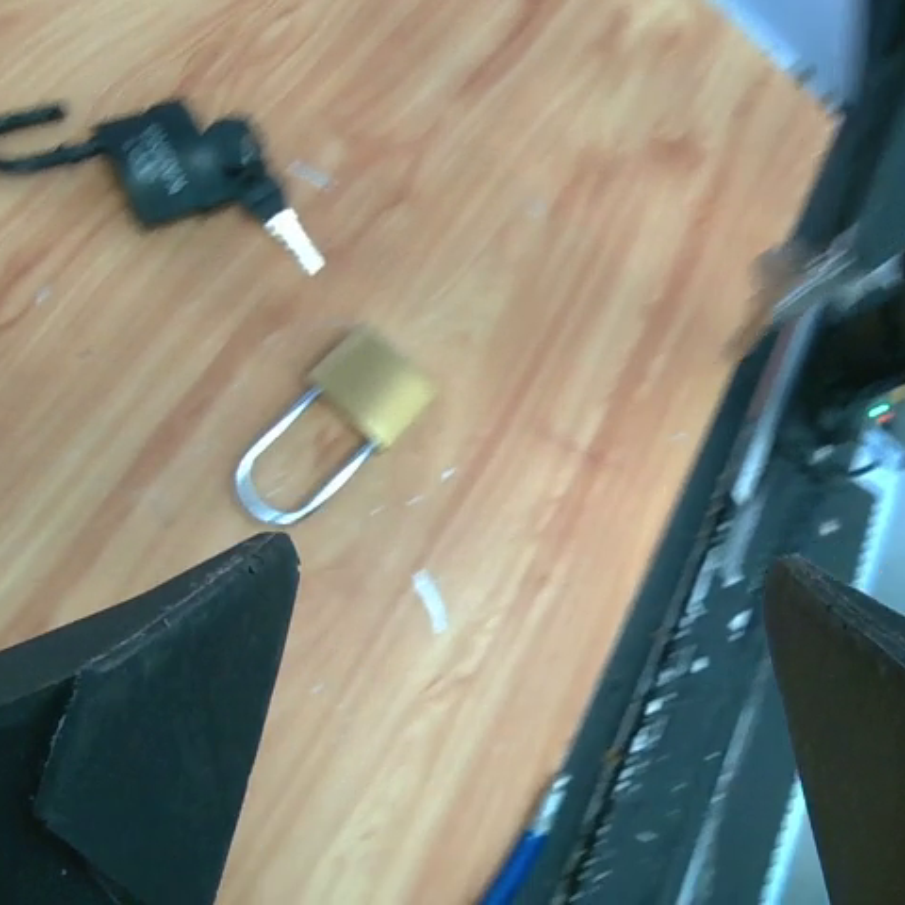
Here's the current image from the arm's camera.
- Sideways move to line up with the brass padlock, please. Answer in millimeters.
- left: 92 millimeters
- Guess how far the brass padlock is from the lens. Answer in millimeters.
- about 436 millimeters
